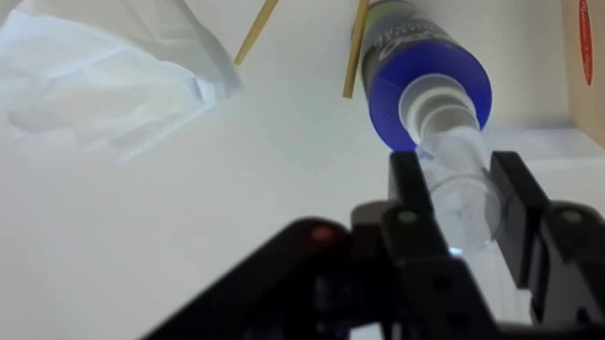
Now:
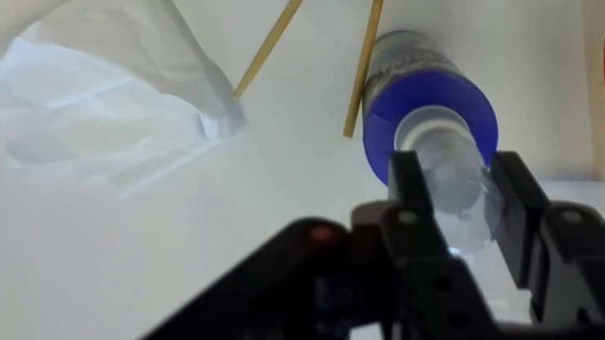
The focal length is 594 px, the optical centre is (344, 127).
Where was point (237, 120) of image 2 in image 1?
[232, 83]
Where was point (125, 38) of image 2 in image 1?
[120, 8]
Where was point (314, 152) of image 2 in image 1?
[308, 112]
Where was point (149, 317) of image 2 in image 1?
[155, 274]
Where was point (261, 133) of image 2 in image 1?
[256, 95]
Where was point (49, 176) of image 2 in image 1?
[51, 144]
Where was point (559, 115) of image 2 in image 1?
[538, 69]
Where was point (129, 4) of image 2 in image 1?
out of view
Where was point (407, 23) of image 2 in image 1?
out of view
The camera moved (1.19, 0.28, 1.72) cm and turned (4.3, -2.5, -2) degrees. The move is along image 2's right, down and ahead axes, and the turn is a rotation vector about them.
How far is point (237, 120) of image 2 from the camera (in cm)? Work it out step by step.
Same point in image 1: (232, 83)
Lens distortion: small
Corrected for the turn = (232, 83) rotated by (-4.3, 2.5, 2) degrees = (260, 124)
Shift in x = 260 - 237 = 23 px
Pixels from centre = 260 - 344 = -84 px
Depth = (focal length * move right - pixels from centre * move ahead) / shift = (594 * 1.19 - (-84) * 1.72) / 23 = (706.86 - (-144.48)) / 23 = 851.34 / 23 = 37.0 cm
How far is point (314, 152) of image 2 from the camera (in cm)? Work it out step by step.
Same point in image 1: (308, 112)
Lens distortion: small
Corrected for the turn = (308, 112) rotated by (-4.3, 2.5, 2) degrees = (334, 156)
Shift in x = 334 - 314 = 20 px
Pixels from centre = 334 - 344 = -10 px
Depth = (focal length * move right - pixels from centre * move ahead) / shift = (594 * 1.19 - (-10) * 1.72) / 20 = (706.86 - (-17.2)) / 20 = 724.06 / 20 = 36.2 cm
